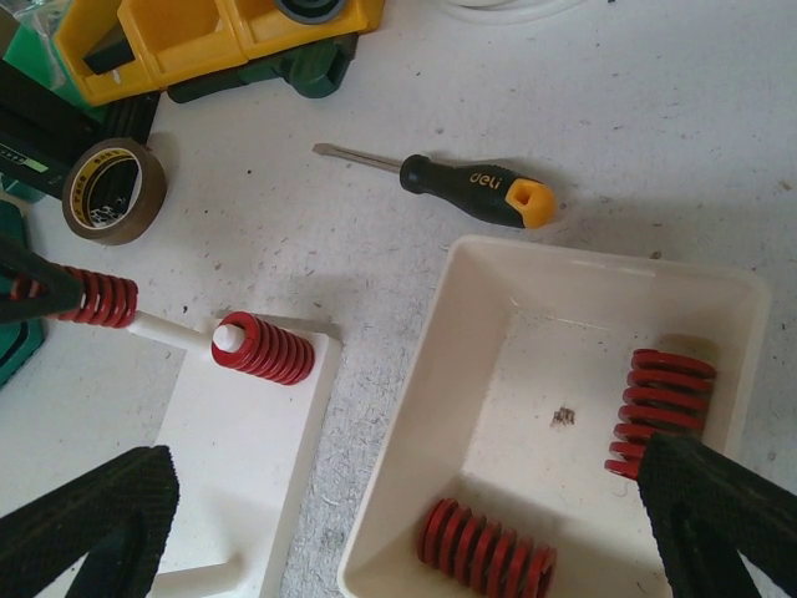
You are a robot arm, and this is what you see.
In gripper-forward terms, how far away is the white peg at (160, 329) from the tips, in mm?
roughly 177 mm
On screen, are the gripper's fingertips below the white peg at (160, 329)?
yes
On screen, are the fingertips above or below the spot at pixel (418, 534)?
above
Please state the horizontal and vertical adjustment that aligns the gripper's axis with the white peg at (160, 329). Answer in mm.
146 mm left, then 76 mm down
